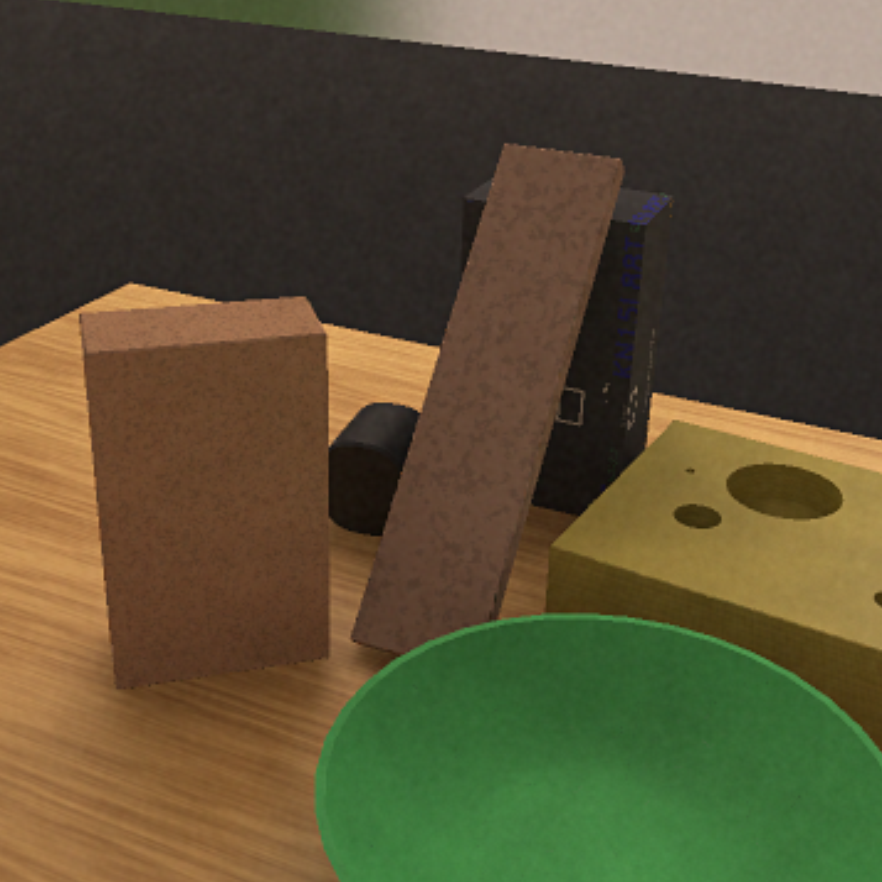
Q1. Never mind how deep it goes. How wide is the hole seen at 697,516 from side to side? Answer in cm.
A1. 2

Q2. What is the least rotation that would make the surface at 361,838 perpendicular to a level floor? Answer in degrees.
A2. 43

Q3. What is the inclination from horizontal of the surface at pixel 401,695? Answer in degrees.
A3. 55

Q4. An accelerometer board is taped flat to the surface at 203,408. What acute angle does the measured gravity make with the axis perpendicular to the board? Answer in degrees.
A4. 90

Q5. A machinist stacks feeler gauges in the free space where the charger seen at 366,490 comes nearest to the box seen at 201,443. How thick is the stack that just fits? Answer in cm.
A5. 6

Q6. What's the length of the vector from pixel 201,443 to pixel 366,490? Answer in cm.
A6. 13

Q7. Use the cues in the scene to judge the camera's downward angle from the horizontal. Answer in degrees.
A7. 27

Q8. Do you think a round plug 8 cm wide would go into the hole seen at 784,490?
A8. No.

